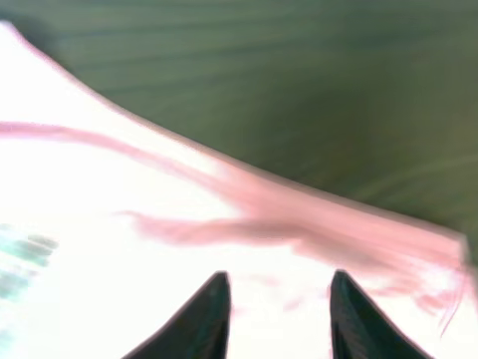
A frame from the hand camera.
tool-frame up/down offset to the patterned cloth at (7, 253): 3 cm down
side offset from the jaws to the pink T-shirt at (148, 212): 7 cm left
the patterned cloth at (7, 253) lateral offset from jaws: 14 cm left
